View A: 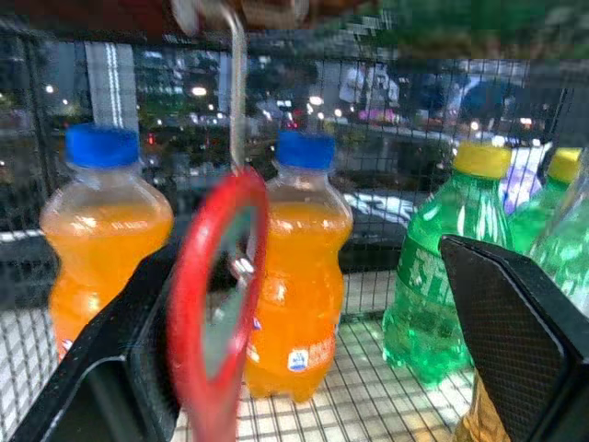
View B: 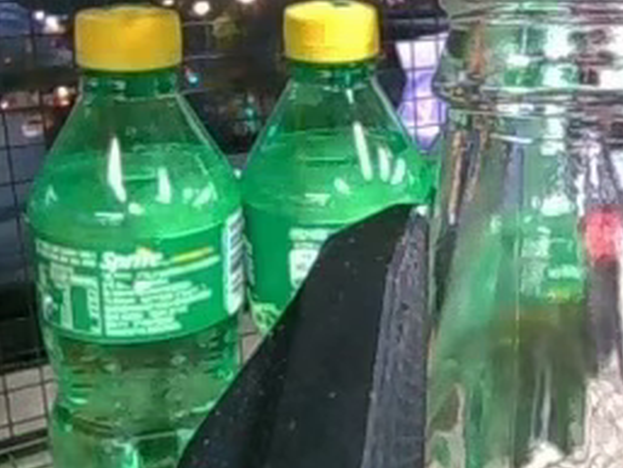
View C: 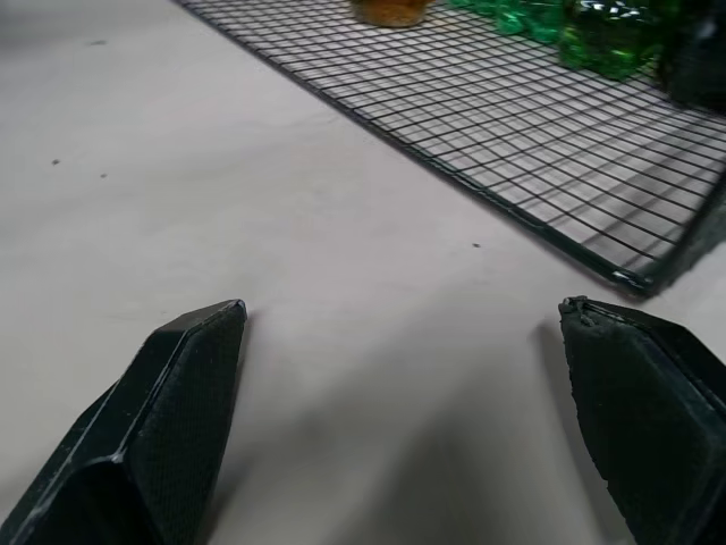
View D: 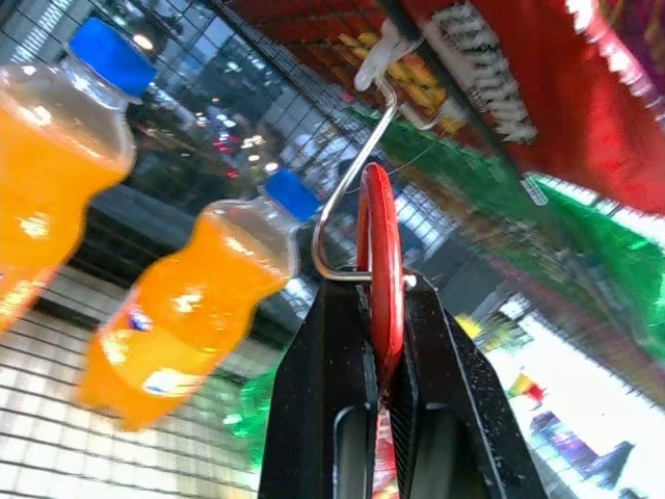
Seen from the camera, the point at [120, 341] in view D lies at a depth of two hundred twenty-five millimetres.
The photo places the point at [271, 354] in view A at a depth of two hundred twenty-two millimetres.
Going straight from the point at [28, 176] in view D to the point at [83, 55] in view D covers fifty-one millimetres.
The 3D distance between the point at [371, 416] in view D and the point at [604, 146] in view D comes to sixty-five millimetres.
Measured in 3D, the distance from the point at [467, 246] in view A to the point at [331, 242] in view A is one hundred twelve millimetres.
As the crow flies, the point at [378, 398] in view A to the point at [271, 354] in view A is ninety millimetres.
